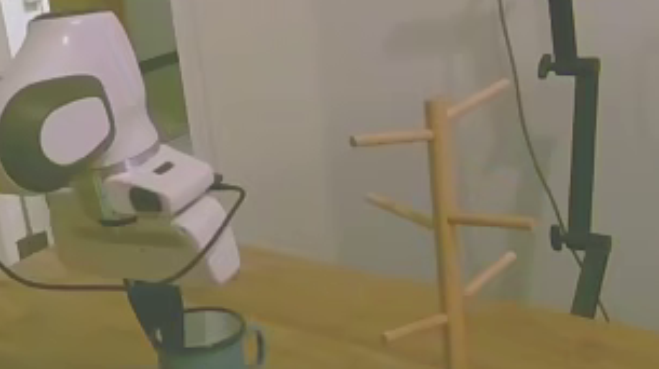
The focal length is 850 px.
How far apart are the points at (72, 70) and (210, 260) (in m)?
0.194
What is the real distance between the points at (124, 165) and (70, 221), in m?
0.125
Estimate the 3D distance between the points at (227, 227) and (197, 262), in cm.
3.9
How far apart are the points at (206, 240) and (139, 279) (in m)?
0.114
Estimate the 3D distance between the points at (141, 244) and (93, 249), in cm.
6.6
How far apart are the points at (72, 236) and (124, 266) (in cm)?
6.5
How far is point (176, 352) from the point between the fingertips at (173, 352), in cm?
1.3
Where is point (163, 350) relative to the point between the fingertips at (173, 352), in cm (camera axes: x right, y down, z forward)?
-1.0, -0.5, -1.0
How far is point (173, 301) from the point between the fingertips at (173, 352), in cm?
6.4
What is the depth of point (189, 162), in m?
0.740
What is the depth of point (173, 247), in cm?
73.4
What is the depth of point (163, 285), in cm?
77.5
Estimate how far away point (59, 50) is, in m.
0.672
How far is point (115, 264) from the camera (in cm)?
79.0
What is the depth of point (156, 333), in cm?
80.9
